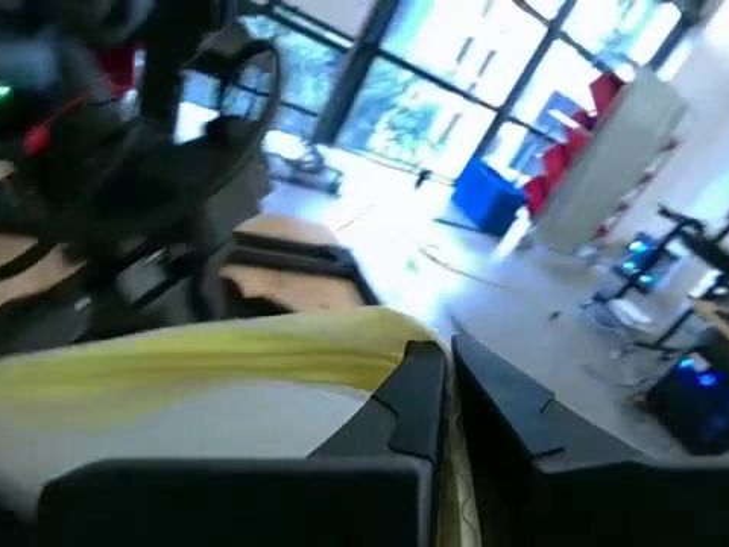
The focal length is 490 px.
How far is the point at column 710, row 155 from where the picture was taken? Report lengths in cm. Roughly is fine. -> 432 centimeters
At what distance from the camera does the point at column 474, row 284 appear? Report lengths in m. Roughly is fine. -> 3.36 meters
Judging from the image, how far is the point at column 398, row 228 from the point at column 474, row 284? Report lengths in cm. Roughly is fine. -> 71 centimeters
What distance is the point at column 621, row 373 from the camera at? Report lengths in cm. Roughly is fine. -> 315 centimeters
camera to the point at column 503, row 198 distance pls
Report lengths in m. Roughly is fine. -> 4.37 meters
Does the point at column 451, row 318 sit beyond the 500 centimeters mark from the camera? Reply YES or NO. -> NO
